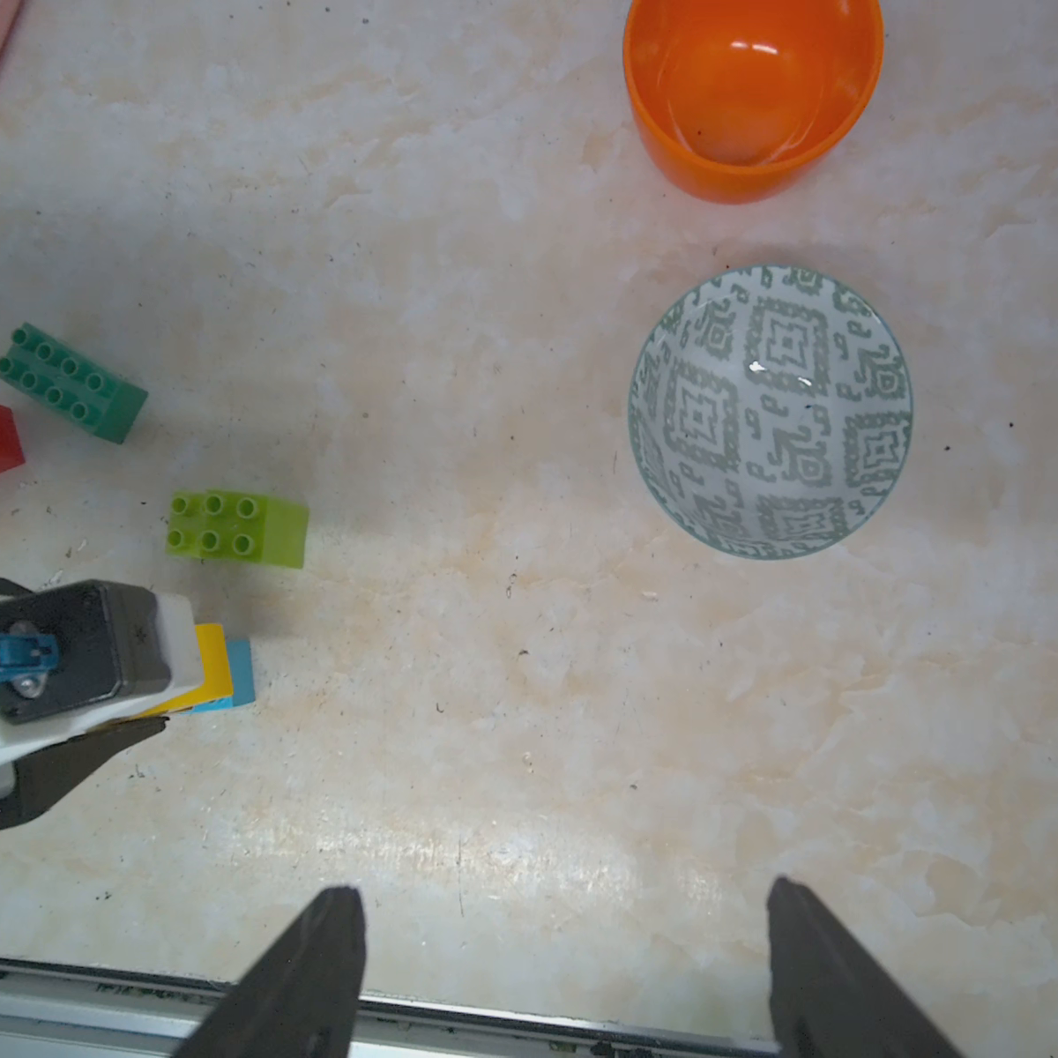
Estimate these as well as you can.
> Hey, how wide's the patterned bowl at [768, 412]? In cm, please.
Somewhere near 11 centimeters.
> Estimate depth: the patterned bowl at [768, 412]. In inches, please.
Roughly 11 inches.
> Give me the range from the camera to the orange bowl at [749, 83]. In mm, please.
Roughly 285 millimeters from the viewpoint.
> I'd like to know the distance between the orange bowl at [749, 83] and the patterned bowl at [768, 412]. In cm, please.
I'd say 15 centimeters.
